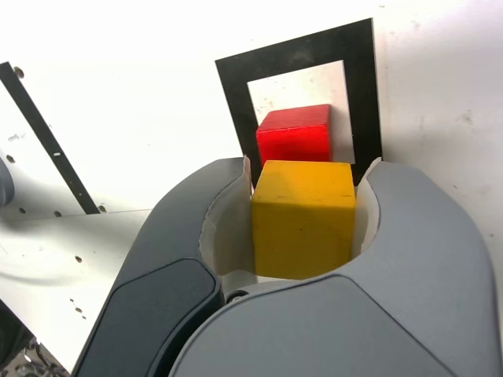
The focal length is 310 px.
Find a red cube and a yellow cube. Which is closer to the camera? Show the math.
Red cube: at (291, 133), depth ≈ 17.3 cm
Yellow cube: at (302, 200), depth ≈ 11.7 cm
Comparison: 11.7 < 17.3
Closer: yellow cube
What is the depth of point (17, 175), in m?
0.314
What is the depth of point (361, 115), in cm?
19.6
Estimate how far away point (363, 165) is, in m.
0.214
